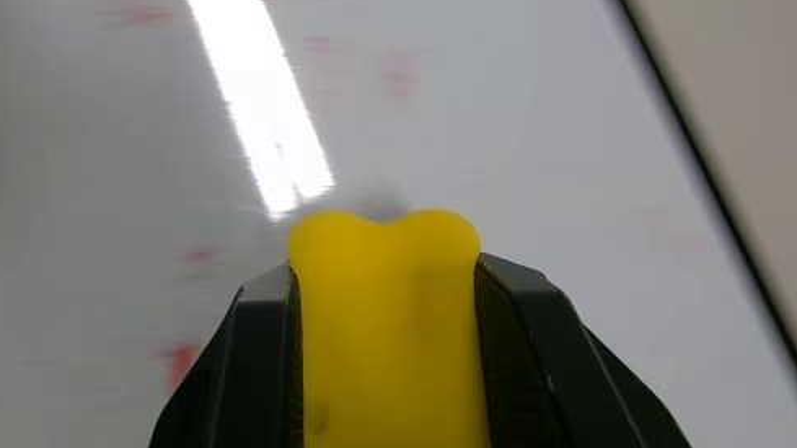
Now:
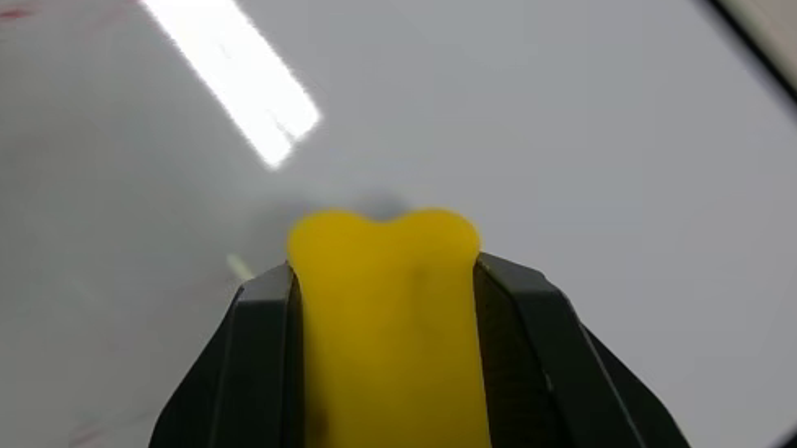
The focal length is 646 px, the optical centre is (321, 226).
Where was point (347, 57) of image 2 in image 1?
hidden
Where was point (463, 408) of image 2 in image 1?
moved
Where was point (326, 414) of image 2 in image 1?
moved
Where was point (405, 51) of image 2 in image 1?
out of view
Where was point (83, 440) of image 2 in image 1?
out of view
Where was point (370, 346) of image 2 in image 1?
moved
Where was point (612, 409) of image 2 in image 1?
on the gripper
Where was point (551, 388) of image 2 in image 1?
on the gripper
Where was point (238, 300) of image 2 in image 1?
on the gripper
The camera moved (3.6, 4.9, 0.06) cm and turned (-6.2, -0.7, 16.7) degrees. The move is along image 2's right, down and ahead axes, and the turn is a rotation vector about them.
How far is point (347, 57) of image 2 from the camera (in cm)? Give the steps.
Match in image 1: hidden, so can't triangulate
Depth ≈ 12.3 cm
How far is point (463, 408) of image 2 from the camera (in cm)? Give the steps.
Match in image 1: it moved, so can't triangulate
Depth ≈ 8.7 cm
